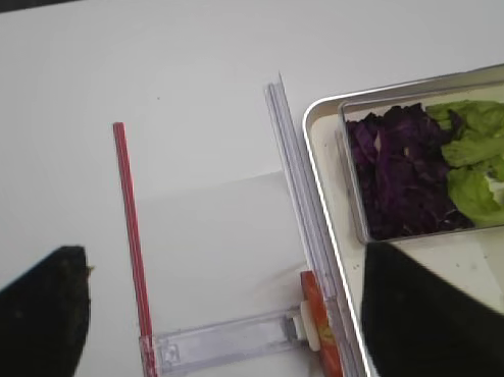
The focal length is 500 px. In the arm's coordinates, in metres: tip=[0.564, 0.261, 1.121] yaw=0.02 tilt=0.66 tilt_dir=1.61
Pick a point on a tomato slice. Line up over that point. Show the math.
Tomato slice: pixel (329, 356)
Going straight down, the gripper lands at: (224, 303)
Offset right in the image ≈ 0.082 m
Offset up in the image ≈ -0.041 m
Image right, in the arm's axes = (cos(yaw), sin(yaw)) = (cos(0.02), sin(0.02)) = (1.000, 0.020)
Image up, in the arm's axes = (-sin(yaw), cos(yaw)) = (-0.020, 1.000)
Move = offset right * image right + offset up * image up = 0.082 * (1.000, 0.020) + (-0.041) * (-0.020, 1.000) = (0.083, -0.039) m
New position = tip + move = (0.564, 0.261) + (0.083, -0.039) = (0.647, 0.222) m
Length of the move = sqrt(0.083^2 + (-0.039)^2) = 0.092 m
Lined up to begin with (within 0.02 m)? 0.092 >= 0.02, so no
